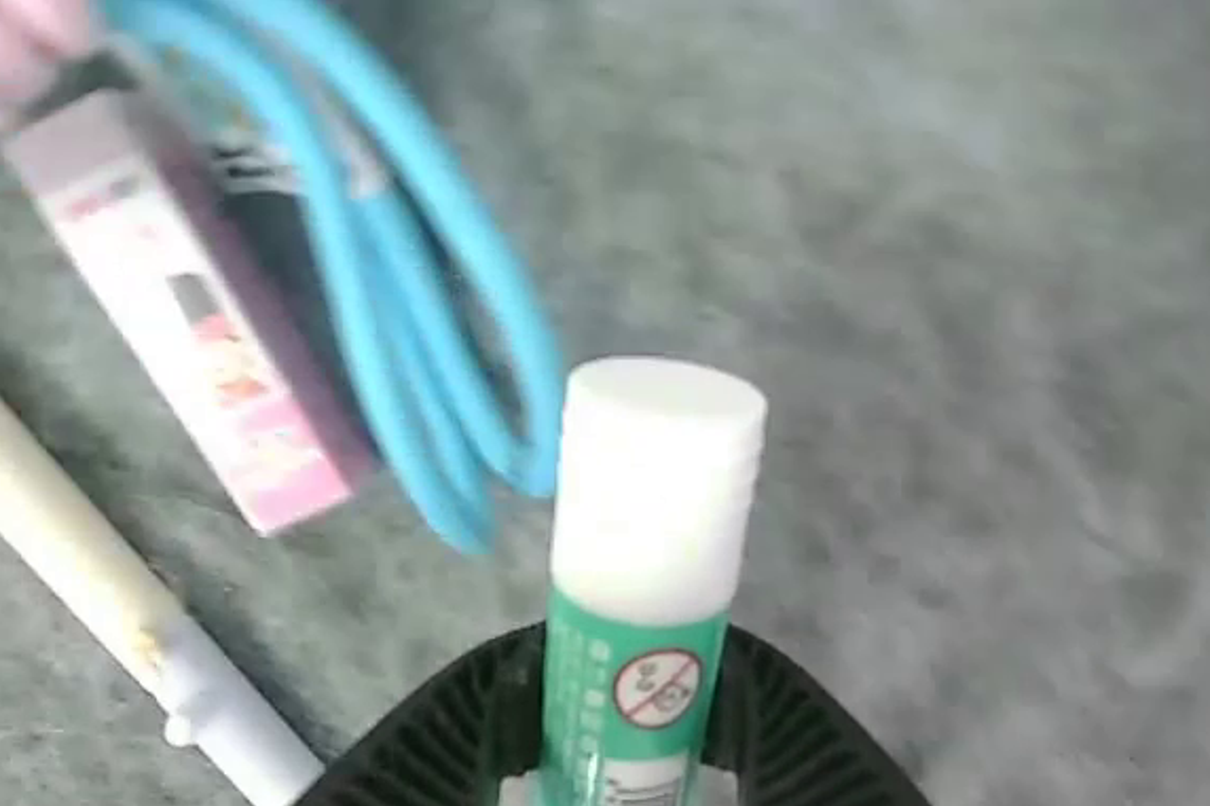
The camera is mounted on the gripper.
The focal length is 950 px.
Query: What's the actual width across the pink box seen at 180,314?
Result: Probably around 0.021 m.
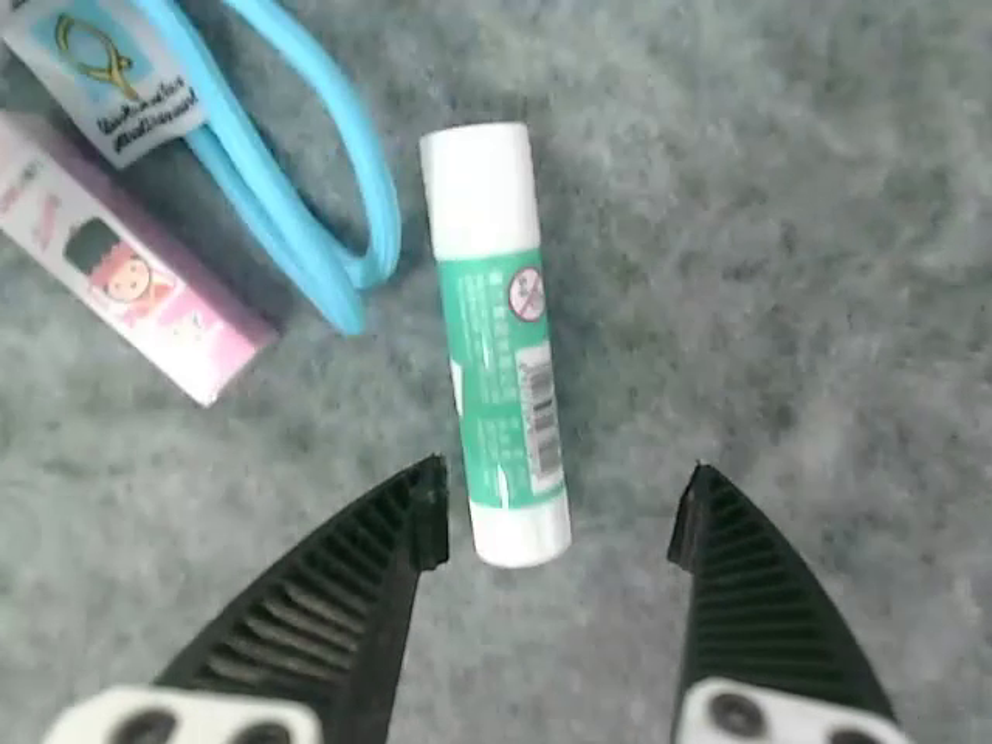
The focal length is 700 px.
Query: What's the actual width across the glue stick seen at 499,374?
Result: Probably around 0.020 m.
